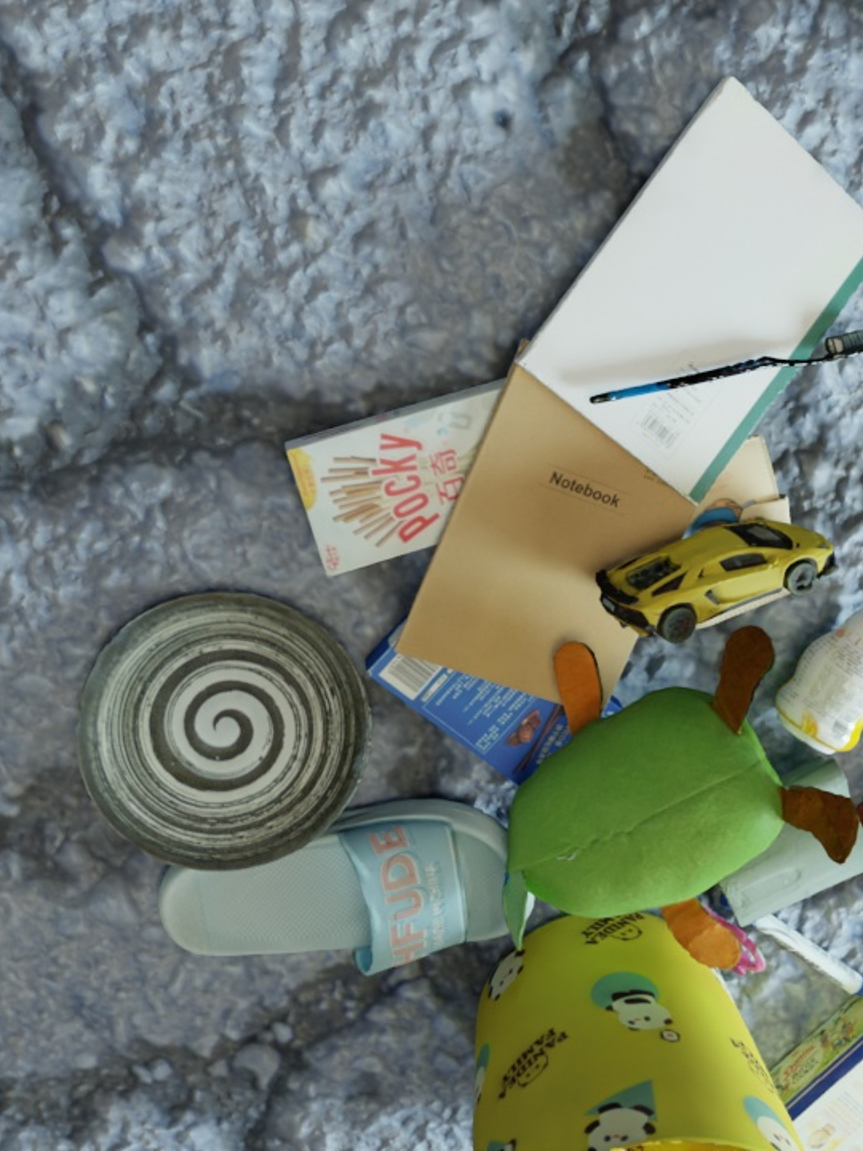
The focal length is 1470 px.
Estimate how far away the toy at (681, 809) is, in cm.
90.9
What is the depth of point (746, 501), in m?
0.94
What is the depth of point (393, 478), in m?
0.88
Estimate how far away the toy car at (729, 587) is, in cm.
90.2
